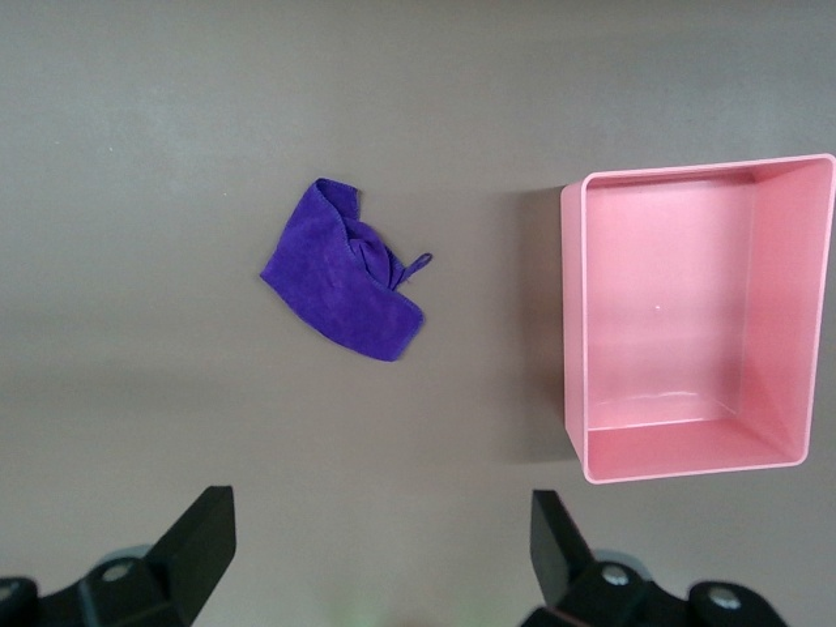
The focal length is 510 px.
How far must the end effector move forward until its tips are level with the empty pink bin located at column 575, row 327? About 38.1 centimeters
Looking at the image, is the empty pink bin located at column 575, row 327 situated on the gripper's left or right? Right
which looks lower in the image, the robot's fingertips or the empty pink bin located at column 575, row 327 The robot's fingertips
